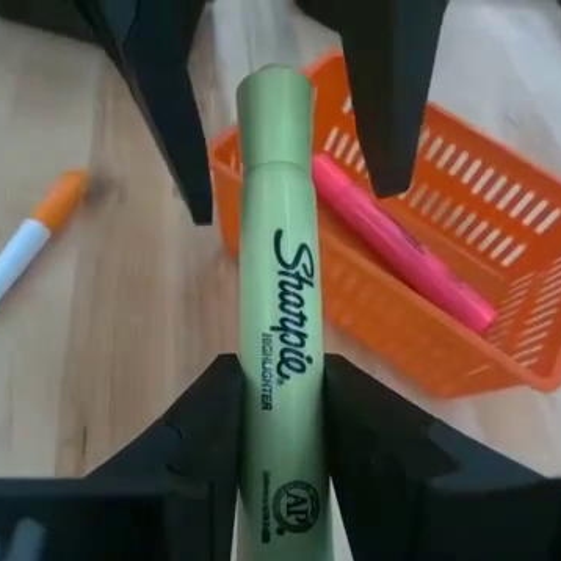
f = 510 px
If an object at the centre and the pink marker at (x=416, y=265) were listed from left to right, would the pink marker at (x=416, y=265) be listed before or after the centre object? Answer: after
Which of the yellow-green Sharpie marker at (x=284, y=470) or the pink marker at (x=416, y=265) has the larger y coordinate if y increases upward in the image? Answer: the pink marker
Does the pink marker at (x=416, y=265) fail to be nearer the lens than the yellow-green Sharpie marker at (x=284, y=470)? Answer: yes
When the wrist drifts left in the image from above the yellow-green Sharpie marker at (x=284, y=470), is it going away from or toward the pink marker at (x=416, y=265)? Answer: away from
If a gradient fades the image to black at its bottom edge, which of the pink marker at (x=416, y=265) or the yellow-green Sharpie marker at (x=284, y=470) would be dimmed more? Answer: the yellow-green Sharpie marker
